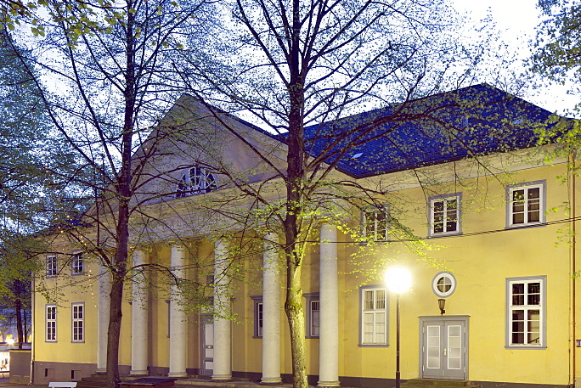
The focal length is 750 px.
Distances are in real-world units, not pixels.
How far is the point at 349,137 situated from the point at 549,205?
7.74 m

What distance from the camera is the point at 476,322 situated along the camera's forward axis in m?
23.6

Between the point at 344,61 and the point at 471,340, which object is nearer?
the point at 344,61

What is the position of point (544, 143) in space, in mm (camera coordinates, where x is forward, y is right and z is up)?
(11674, 4006, 808)

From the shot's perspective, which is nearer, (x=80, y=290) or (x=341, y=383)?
(x=341, y=383)

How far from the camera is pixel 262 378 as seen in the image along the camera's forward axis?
26.6m

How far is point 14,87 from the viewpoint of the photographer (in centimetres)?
2313

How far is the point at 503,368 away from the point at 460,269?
3.39 m

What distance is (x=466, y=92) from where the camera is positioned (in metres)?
19.2

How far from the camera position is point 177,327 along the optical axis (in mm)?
31027

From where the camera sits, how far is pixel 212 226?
24.1m

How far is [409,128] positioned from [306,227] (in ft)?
32.5

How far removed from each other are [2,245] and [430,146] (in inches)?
553

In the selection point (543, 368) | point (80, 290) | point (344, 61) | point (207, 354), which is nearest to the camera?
point (344, 61)

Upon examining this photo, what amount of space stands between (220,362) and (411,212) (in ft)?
31.8

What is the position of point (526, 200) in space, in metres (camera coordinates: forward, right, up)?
(22.66, 7.23, -0.20)

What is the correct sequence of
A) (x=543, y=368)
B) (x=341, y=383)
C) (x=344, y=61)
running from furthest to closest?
(x=341, y=383)
(x=543, y=368)
(x=344, y=61)

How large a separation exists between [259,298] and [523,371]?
11862mm

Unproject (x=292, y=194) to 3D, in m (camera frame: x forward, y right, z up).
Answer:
(17.99, 0.06, -0.02)

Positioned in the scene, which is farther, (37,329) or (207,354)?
(37,329)

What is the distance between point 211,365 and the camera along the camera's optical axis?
3196 cm

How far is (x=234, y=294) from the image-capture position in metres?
31.3

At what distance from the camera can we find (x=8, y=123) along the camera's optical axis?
2200 centimetres
